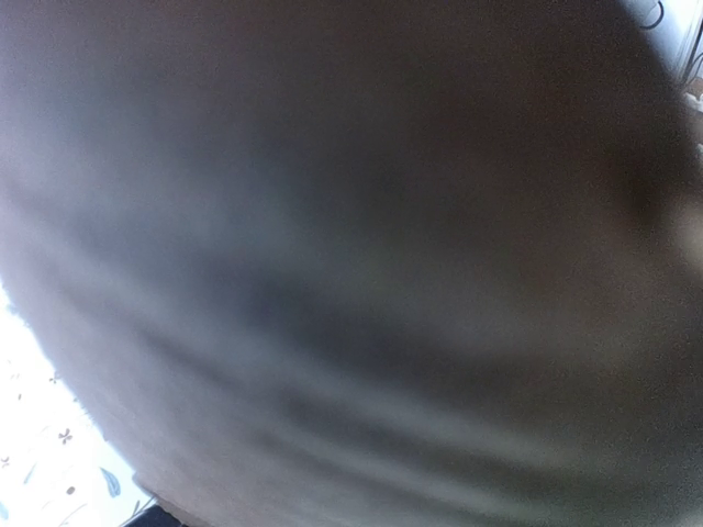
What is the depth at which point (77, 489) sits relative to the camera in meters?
0.17

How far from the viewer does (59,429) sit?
199 mm

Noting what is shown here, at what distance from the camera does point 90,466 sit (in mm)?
186

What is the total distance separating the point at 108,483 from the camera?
181 millimetres

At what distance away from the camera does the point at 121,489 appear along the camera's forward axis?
181 millimetres

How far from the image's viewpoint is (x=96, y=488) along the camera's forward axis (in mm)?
177
